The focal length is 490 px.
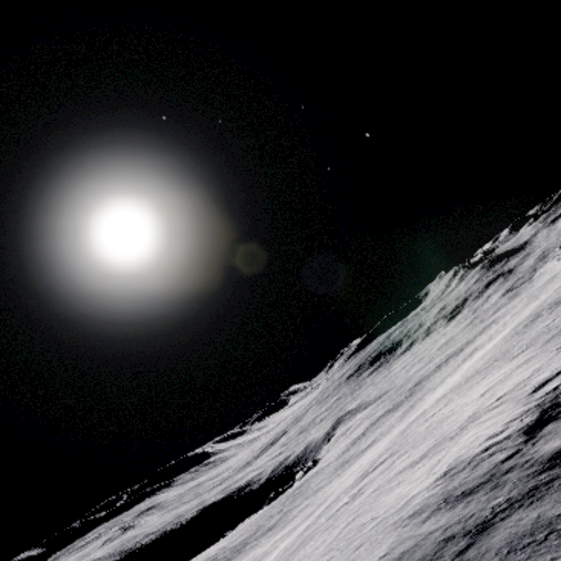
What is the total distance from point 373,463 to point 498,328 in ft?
170

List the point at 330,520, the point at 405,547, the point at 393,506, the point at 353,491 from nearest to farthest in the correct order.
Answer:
the point at 405,547 → the point at 393,506 → the point at 330,520 → the point at 353,491

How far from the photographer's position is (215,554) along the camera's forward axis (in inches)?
2574

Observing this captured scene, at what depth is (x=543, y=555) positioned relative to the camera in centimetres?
982

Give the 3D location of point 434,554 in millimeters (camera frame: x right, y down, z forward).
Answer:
(3919, 6926, 12638)

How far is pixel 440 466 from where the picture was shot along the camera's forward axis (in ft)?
63.8

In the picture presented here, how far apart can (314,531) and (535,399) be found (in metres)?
14.4

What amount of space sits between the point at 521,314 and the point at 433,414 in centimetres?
4080

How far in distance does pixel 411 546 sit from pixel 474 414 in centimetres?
1182

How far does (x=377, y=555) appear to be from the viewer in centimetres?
1475

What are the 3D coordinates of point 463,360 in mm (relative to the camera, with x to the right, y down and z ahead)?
(27301, 11930, 73171)

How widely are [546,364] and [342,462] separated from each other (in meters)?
46.9

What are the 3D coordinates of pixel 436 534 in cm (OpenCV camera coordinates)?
(429, 697, 1369)

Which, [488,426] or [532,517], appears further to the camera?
[488,426]

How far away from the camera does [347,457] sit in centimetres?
6769

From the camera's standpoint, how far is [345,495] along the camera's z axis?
30.1 metres

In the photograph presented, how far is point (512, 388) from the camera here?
78.9 ft

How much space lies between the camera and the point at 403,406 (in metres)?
75.0

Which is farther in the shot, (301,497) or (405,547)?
(301,497)

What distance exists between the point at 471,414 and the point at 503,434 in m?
6.61

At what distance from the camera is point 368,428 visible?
80.2m

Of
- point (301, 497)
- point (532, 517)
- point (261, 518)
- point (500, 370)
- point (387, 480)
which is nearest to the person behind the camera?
point (532, 517)

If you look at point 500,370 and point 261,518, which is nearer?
point 500,370
